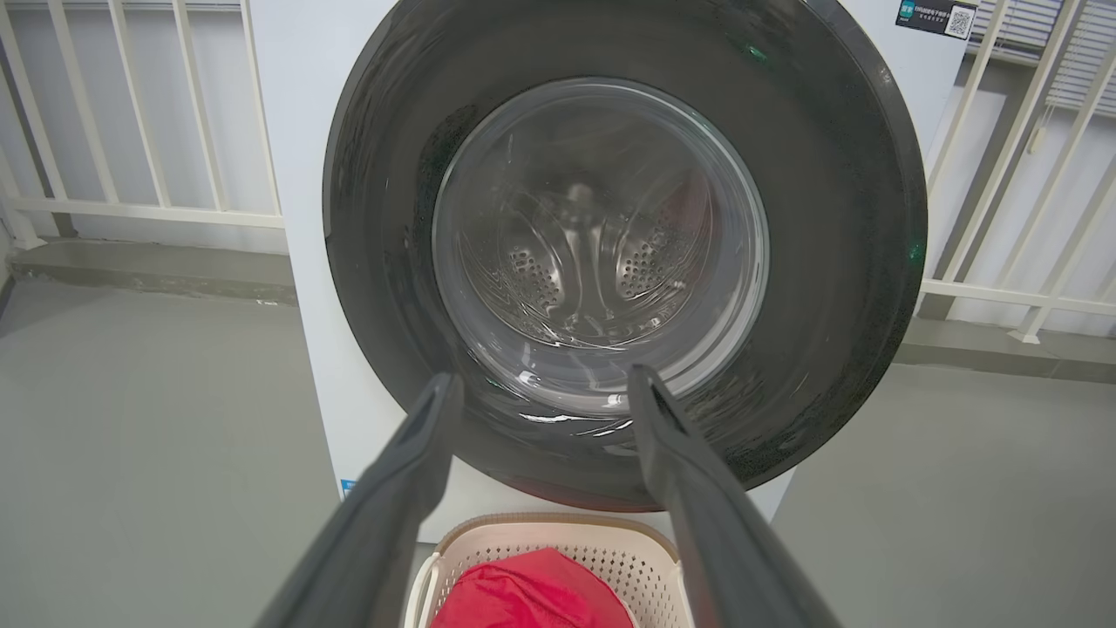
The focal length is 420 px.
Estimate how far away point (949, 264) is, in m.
1.208
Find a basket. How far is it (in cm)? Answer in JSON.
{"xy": [559, 527], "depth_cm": 50.0}
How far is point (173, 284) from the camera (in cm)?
117.7
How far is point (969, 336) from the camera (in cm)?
125.5
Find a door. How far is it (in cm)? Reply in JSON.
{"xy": [384, 226], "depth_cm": 37.4}
